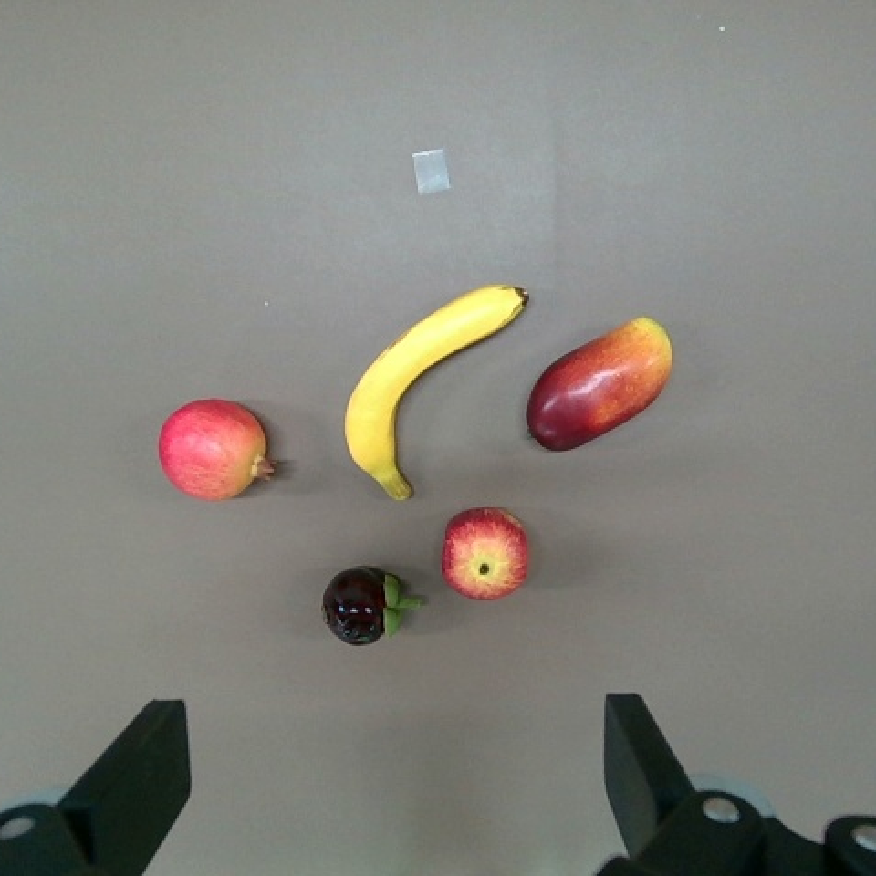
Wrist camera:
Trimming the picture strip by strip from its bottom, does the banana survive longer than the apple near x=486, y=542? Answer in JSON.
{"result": "yes"}

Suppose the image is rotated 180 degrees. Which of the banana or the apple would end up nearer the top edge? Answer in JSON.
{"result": "the apple"}

